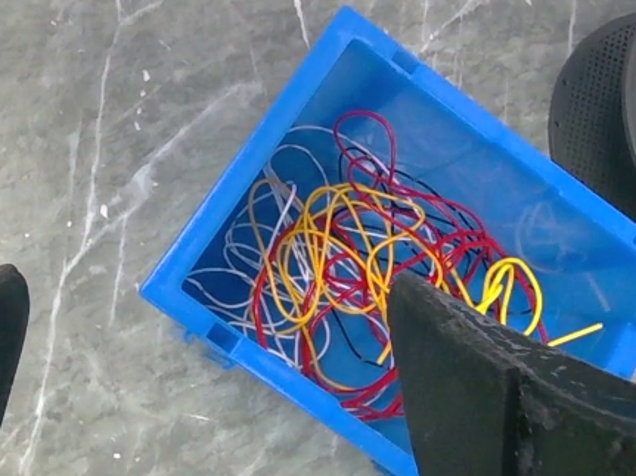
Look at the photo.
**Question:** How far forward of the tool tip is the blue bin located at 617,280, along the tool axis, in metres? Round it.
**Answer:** 0.09 metres.

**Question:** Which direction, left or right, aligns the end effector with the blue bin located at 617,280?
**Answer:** Right.

